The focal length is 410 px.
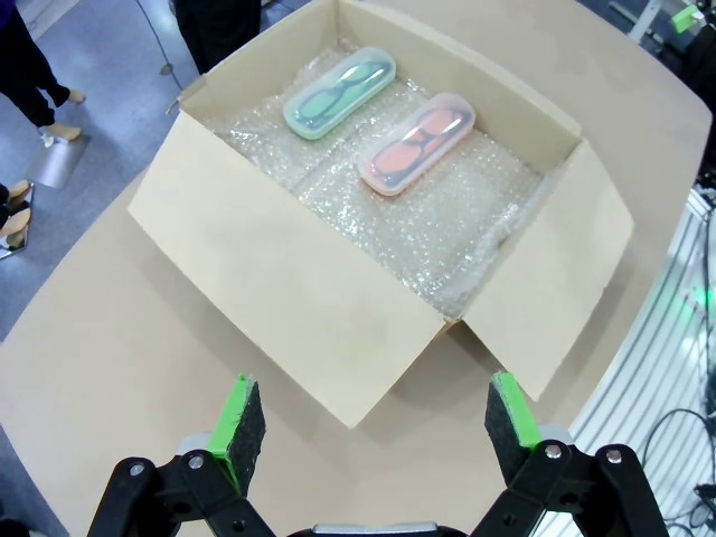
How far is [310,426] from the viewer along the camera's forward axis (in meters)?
0.387

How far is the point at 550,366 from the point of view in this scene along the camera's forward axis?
346mm

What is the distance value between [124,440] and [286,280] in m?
0.272

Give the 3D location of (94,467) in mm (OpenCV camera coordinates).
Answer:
(-308, 225, 365)

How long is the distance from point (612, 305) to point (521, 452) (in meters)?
0.415

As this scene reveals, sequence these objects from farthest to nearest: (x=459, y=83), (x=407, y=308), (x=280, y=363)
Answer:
(x=459, y=83) > (x=280, y=363) > (x=407, y=308)

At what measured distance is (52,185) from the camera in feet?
4.887

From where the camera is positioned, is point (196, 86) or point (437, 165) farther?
point (437, 165)

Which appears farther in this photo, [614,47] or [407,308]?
[614,47]

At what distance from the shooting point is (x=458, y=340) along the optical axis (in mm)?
411

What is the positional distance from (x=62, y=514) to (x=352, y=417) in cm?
40.5

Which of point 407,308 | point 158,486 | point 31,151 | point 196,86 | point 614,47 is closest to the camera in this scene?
point 158,486

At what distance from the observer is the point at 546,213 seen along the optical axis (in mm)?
338

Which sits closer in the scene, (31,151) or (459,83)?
(459,83)

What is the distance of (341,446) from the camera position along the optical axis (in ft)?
1.249

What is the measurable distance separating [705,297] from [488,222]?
0.554m

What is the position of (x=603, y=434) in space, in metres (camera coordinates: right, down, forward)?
(0.378, 0.246, 0.511)

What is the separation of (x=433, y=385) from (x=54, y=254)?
1717 mm

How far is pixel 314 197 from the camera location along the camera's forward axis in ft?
1.460

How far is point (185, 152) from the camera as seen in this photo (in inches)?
14.82

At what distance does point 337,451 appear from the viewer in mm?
380

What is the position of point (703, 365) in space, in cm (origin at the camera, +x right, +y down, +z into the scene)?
(64.4, 16.9, 54.4)

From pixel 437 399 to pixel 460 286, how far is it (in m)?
0.117
